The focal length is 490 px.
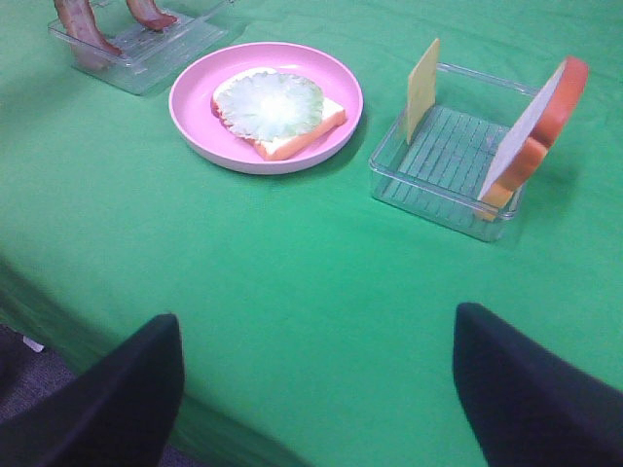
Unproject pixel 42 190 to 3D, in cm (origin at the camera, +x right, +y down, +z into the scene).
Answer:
(-25.5, -2.4, 46.4)

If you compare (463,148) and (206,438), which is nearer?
(206,438)

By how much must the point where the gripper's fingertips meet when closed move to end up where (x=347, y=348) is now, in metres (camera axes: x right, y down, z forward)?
(0.027, 0.070, 0.248)

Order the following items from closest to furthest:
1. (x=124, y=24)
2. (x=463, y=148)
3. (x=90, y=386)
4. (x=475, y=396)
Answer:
(x=90, y=386) → (x=475, y=396) → (x=463, y=148) → (x=124, y=24)

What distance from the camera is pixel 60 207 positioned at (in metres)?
0.451

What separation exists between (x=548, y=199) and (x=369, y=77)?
0.837 feet

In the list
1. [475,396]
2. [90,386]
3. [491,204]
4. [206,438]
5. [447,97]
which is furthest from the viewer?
[447,97]

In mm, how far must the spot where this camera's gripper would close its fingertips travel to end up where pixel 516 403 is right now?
48

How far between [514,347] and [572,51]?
0.687 metres

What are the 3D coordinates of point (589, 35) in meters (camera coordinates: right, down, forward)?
(0.387, -0.251, 0.683)

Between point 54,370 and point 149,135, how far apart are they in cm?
79.3

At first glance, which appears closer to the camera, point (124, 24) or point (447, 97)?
point (447, 97)

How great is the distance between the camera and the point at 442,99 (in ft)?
1.883

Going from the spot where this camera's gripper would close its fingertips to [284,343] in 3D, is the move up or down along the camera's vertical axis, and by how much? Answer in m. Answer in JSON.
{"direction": "down", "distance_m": 0.067}

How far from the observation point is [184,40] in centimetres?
63.7

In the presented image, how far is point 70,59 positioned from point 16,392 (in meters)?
0.784

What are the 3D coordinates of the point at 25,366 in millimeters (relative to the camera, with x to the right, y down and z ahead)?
(-624, 330, 1073)

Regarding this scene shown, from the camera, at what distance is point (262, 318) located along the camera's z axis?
1.257ft

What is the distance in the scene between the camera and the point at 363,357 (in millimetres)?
364

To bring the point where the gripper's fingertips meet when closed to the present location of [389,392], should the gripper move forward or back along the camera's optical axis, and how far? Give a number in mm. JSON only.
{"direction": "forward", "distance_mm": 228}

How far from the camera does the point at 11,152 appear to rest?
496 millimetres

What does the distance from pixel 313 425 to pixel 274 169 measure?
0.233m

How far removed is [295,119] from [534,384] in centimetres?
44.1

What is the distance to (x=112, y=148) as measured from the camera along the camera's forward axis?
503 millimetres

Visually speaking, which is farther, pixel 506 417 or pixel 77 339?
pixel 77 339

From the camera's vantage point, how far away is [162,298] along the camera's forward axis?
1.290 ft

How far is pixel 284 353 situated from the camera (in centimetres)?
36.5
